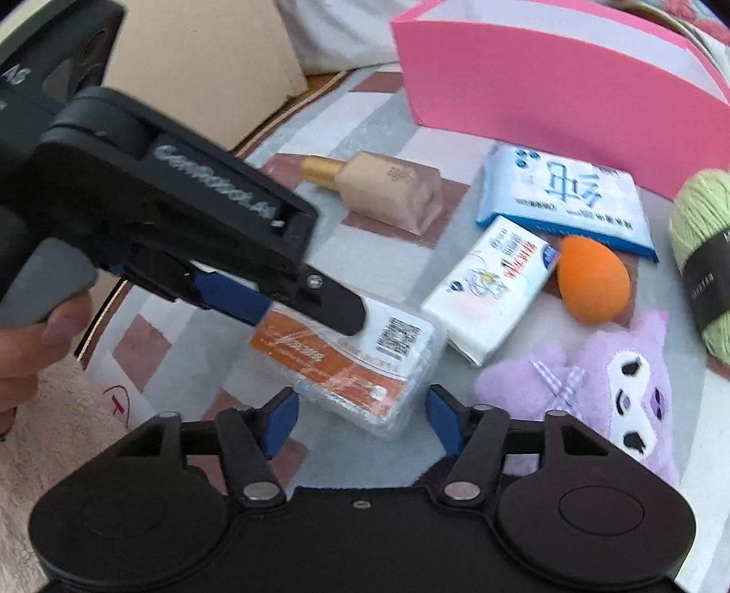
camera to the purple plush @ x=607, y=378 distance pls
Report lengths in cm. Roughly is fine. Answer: 11 centimetres.
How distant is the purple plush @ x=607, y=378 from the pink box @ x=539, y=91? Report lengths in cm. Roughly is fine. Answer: 20 centimetres.
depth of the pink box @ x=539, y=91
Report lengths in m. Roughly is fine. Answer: 0.18 metres.
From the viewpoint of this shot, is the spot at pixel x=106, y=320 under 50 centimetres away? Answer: Yes.
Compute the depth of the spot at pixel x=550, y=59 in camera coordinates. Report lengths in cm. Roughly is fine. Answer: 15 centimetres.
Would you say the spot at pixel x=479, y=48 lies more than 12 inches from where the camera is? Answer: No.
